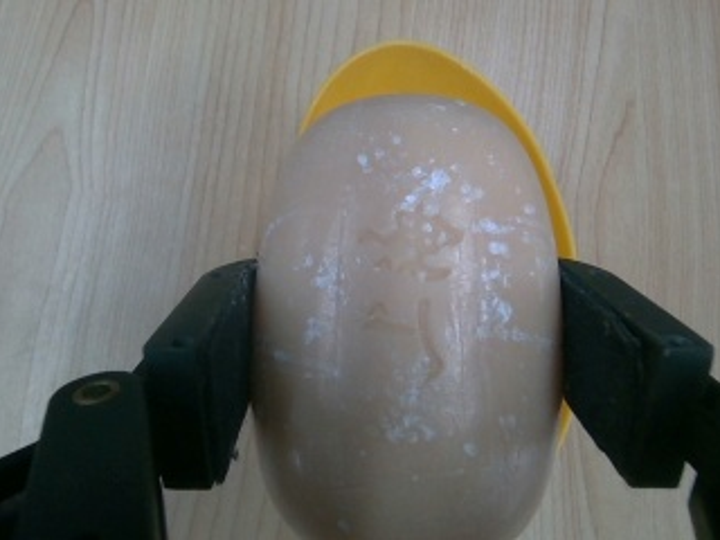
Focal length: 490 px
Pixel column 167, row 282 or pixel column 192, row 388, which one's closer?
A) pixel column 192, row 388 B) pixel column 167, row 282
A) pixel column 192, row 388
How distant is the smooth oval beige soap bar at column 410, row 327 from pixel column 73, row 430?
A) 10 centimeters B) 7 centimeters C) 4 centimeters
C) 4 centimeters
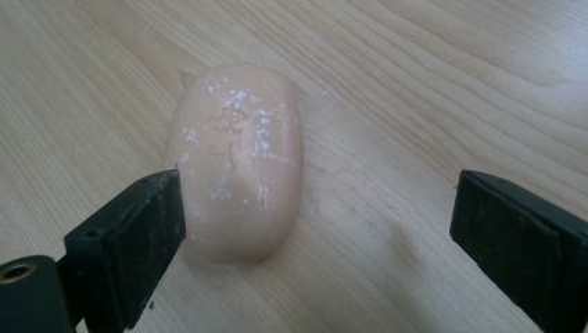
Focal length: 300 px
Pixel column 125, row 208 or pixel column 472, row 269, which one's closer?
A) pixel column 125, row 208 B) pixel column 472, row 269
A) pixel column 125, row 208
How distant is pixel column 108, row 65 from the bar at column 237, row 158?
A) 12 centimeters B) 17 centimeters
A) 12 centimeters
